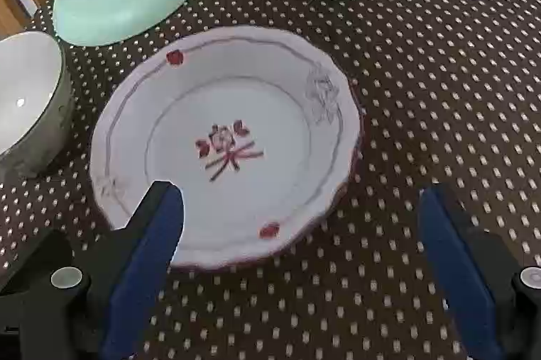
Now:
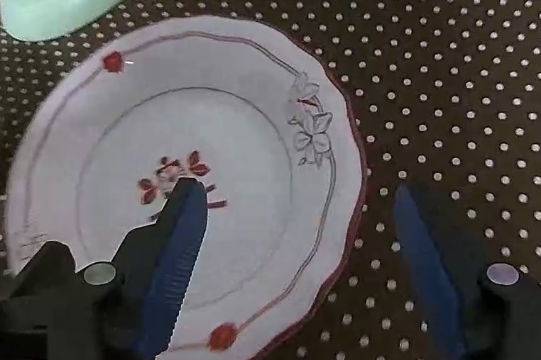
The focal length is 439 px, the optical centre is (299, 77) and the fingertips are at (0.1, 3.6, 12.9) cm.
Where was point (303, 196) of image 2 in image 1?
[319, 144]
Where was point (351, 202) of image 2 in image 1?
[352, 146]
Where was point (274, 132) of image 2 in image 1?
[296, 105]
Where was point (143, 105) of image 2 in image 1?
[196, 89]
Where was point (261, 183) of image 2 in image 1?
[288, 138]
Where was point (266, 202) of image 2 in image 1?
[292, 149]
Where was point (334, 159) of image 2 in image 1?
[341, 117]
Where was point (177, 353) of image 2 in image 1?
[236, 244]
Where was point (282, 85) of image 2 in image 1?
[302, 72]
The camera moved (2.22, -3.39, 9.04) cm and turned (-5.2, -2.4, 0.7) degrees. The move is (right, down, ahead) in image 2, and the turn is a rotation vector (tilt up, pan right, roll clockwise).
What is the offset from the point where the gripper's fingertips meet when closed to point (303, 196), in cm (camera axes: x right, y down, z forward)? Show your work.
In image 1: (319, 144)
Lens distortion: small
With the camera's turn undone = (319, 144) rotated by (5.2, 2.4, -0.7) degrees = (338, 103)
Disparity in y = 103 − 196 = -93 px
Pixels from centre = 103 − 77 = 26 px
Depth = (focal length × move down − pixels from centre × move ahead) ÷ disparity = (439 × (-3.39) − 26 × 9.04) ÷ (-93) = (-1488.21 − 235.04) ÷ (-93) = -1723.25 ÷ (-93) = 18.5 cm
Right of the camera = (x − centre x) × depth ÷ focal length = (303 − 299) × 18.5 ÷ 439 = 0.2 cm
Down from the camera = (y − centre y) × depth ÷ focal length = (196 − 77) × 18.5 ÷ 439 = 5.0 cm
From the fingertips = (right, down, depth) − fingertips = (0.2, 5.0, 18.5) − (0.1, 3.6, 12.9) = (0.1, 1.4, 5.6) cm
Between the fingers? no
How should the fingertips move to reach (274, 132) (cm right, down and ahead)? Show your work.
In image 1: (296, 105)
Lens distortion: small
With the camera's turn undone = (296, 105) rotated by (5.2, 2.4, -0.7) degrees = (314, 65)
Disparity in y = 65 − 132 = -67 px
Pixels from centre = 65 − 77 = -12 px
Depth = (focal length × move down − pixels from centre × move ahead) ÷ disparity = (439 × (-3.39) − (-12) × 9.04) ÷ (-67) = (-1488.21 − (-108.48)) ÷ (-67) = -1379.73 ÷ (-67) = 20.6 cm
Right of the camera = (x − centre x) × depth ÷ focal length = (274 − 299) × 20.6 ÷ 439 = -1.2 cm
Down from the camera = (y − centre y) × depth ÷ focal length = (132 − 77) × 20.6 ÷ 439 = 2.6 cm
From the fingertips = (right, down, depth) − fingertips = (-1.2, 2.6, 20.6) − (0.1, 3.6, 12.9) = (-1.3, -1.0, 7.7) cm
Between the fingers? no
